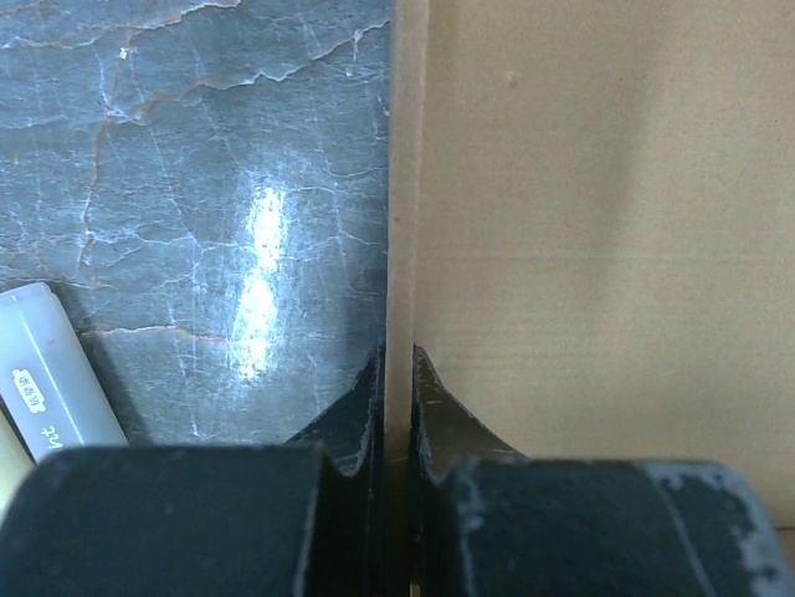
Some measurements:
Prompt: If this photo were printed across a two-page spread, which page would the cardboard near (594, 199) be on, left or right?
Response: right

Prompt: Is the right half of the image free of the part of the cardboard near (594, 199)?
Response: no

